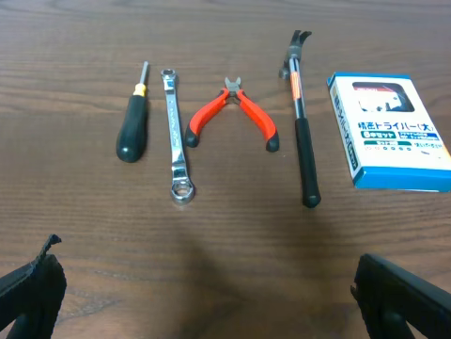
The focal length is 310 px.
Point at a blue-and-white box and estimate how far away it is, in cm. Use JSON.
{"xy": [396, 151], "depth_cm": 24.9}
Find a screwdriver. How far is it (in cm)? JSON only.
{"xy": [131, 144], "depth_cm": 26.0}
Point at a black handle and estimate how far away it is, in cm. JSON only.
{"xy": [310, 193], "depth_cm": 23.9}
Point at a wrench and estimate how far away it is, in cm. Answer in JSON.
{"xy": [183, 188], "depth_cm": 24.8}
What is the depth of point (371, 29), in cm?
41.0
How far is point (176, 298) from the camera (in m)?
0.201
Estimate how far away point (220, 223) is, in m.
0.234
